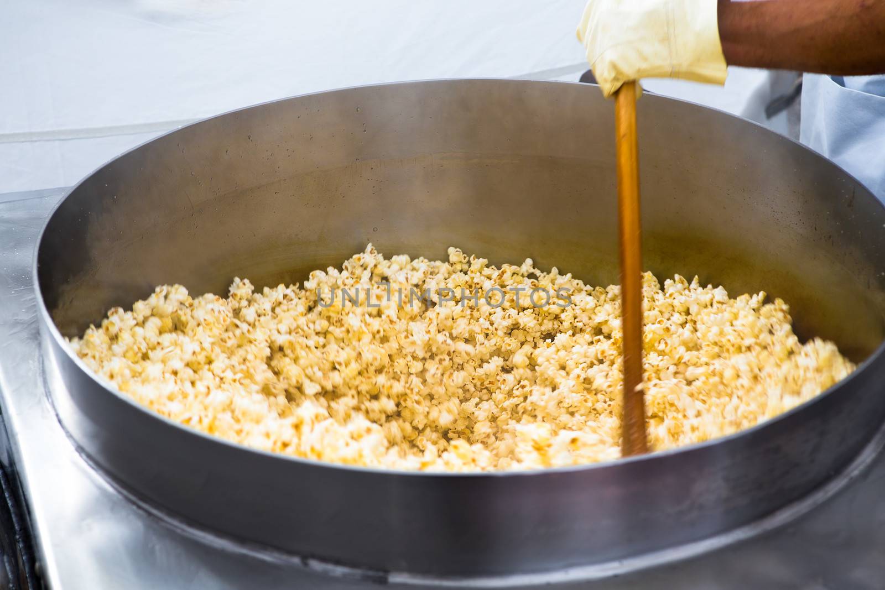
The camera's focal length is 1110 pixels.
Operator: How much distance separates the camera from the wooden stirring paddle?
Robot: Somewhere near 1.29 meters.
